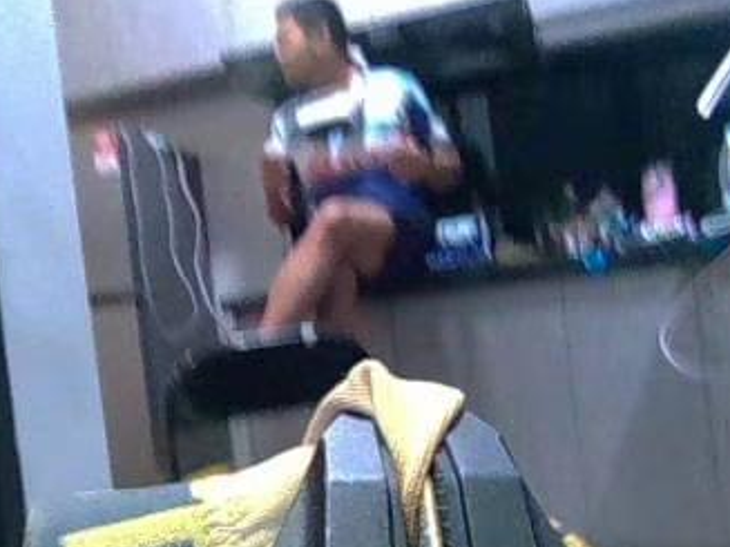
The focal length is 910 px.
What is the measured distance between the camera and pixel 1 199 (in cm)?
115.8

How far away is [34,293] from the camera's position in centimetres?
119.3

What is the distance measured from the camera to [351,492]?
0.273ft

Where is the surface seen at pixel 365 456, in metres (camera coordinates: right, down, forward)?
(0.000, 0.018, 0.089)

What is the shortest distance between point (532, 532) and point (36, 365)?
1.181m

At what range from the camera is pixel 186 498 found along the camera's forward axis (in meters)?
0.111

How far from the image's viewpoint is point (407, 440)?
92mm

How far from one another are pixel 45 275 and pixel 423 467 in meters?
1.218

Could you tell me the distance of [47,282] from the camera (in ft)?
4.016

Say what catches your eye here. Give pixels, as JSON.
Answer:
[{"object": "person", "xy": [344, 170]}]

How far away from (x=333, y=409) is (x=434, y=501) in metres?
0.030

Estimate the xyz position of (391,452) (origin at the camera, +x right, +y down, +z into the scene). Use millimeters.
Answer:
(3, 18, 91)

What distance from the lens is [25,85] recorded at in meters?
1.250

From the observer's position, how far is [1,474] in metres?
1.076
